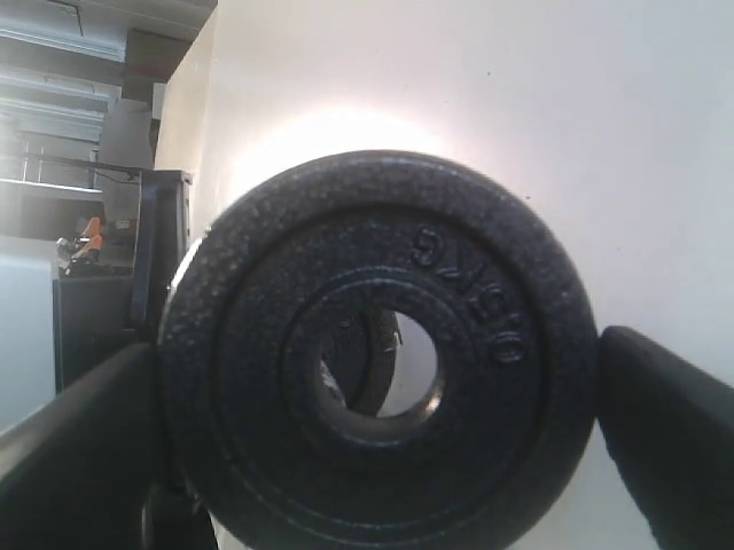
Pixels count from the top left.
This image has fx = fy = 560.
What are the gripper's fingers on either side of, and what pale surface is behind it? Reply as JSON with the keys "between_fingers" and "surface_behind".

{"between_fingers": "black weight plate", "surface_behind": "white table"}

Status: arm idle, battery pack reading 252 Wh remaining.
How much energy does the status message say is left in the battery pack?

The battery pack has 252 Wh remaining.

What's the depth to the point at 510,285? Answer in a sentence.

Its depth is about 10.1 cm.

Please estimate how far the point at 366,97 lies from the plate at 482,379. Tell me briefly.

30.5 cm or so.

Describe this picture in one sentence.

A black weight plate with a hole in its middle is seen close up between dark gripper fingers, with a pale tabletop behind it and some cluttered equipment at the left.

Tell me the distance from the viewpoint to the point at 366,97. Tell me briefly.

About 37.7 cm from the camera.

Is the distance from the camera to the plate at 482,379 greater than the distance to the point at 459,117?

No.

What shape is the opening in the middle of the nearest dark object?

Round

